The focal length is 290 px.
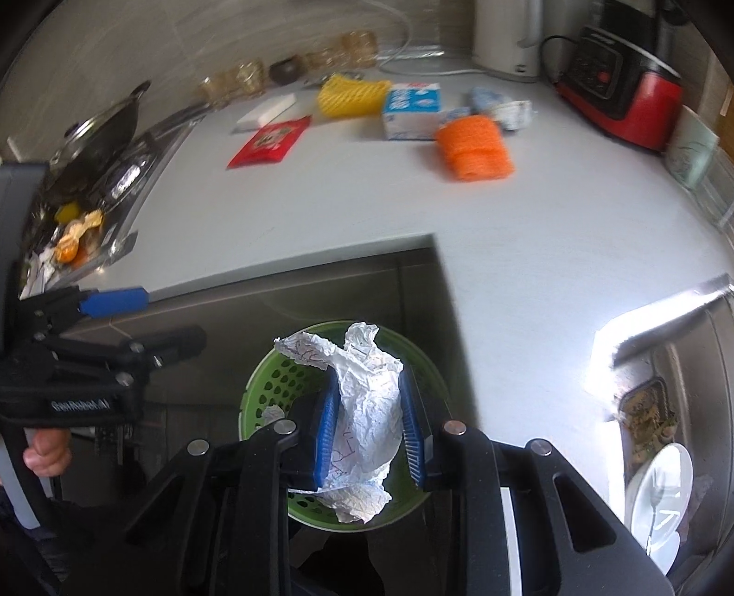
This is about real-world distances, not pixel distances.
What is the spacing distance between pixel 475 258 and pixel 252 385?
308 millimetres

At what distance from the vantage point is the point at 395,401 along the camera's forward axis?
4.16 inches

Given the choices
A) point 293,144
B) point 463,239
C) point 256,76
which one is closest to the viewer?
point 463,239

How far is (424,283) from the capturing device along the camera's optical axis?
303 mm

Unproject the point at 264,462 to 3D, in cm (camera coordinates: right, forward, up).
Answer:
(-2.6, 6.0, -4.1)

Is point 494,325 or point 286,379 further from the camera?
point 286,379

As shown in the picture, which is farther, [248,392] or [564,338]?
[248,392]

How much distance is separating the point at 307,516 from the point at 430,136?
18.34 inches

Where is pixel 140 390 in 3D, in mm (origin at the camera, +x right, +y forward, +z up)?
(-94, 86, -38)

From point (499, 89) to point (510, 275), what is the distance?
420 millimetres

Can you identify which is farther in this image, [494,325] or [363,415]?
[494,325]

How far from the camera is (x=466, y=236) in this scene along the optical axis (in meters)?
0.218

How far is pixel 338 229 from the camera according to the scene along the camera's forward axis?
240 millimetres

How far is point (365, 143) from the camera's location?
0.304m

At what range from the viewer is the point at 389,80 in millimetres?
420

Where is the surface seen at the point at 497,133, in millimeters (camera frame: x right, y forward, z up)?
(134, 237, 169)

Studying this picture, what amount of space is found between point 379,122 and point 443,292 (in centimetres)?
26.2

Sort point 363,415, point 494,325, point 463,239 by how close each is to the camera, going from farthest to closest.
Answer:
point 463,239
point 494,325
point 363,415

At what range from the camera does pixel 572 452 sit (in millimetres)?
129

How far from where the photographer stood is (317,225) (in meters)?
0.247

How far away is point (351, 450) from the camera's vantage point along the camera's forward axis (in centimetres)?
9.9

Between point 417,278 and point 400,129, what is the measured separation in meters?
0.173

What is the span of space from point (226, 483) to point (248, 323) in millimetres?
320
